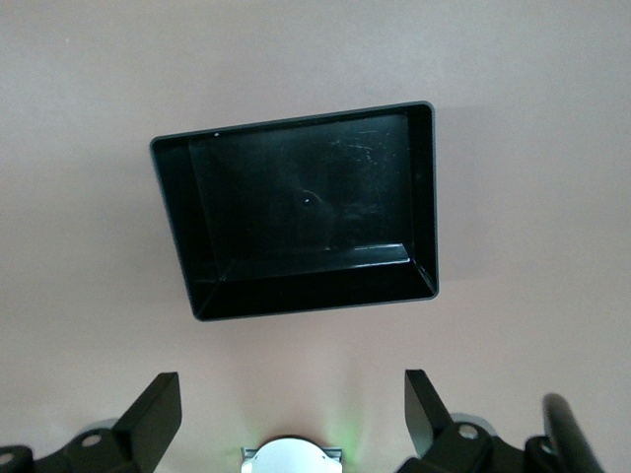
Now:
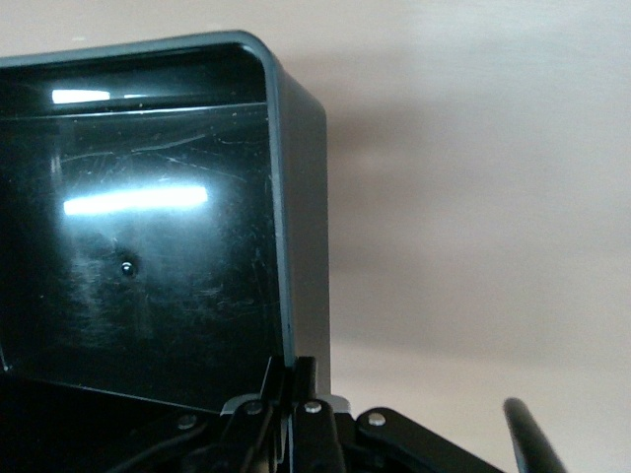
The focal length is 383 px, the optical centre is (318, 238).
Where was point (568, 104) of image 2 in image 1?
[261, 108]
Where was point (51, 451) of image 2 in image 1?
out of view
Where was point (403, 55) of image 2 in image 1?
[179, 73]
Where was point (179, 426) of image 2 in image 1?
on the gripper
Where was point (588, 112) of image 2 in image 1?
[270, 113]
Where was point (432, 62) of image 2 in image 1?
[194, 79]
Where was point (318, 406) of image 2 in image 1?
on the gripper
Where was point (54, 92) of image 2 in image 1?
out of view
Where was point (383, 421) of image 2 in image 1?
on the gripper
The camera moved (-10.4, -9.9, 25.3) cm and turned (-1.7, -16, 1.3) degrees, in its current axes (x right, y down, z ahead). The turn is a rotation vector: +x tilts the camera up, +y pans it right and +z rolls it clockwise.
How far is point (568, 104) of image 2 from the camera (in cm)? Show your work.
Same point in image 1: (261, 108)
Lens distortion: small
With the camera's turn undone = (261, 108) rotated by (1.7, 16, -1.3) degrees = (366, 96)
Parallax in x = 366 - 568 = -202 px
Pixels from centre = 366 - 318 = 48 px
Depth = (focal length × move right - pixels from centre × move ahead) / parallax = (383 × (-10.4) - 48 × 25.3) / (-202) = (-3983.2 - 1214.4) / (-202) = -5197.6 / (-202) = 25.7 cm
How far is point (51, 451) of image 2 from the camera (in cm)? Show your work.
Same point in image 1: out of view, so can't triangulate
Estimated depth ≈ 24.9 cm
